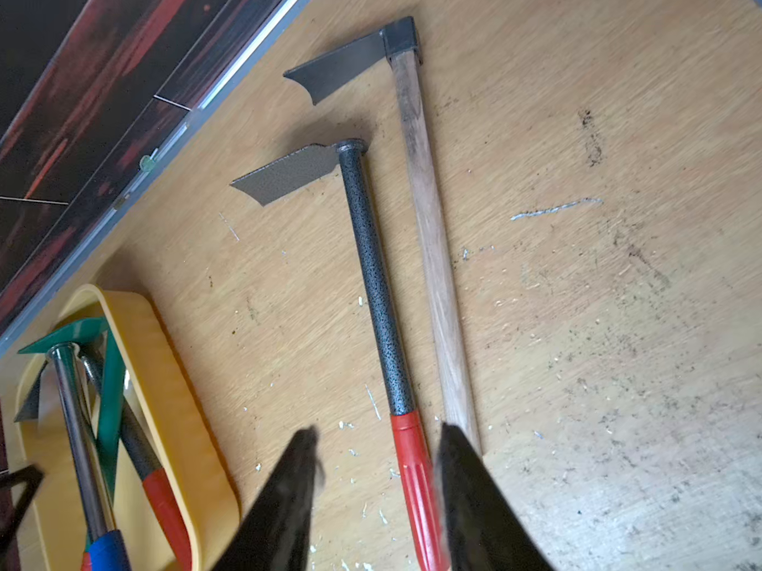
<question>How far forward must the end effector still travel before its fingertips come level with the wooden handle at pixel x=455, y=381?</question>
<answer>Something like 15.6 centimetres.</answer>
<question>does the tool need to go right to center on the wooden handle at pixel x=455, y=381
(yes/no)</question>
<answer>yes</answer>
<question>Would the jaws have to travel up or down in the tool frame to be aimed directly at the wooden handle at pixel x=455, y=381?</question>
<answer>It's down in the gripper's frame.</answer>
